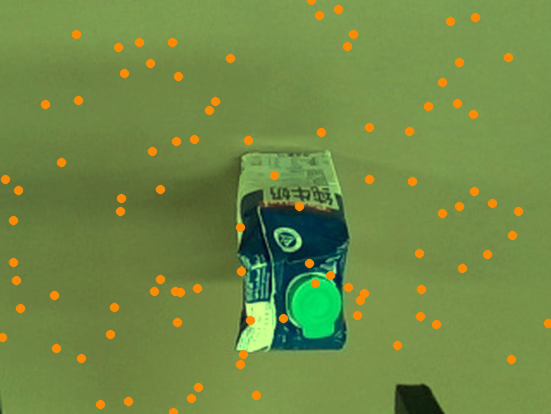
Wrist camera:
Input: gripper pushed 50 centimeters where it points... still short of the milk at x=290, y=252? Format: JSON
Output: {"value": false}
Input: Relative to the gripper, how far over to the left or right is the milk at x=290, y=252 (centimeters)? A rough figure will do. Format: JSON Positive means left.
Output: {"left_cm": -4}
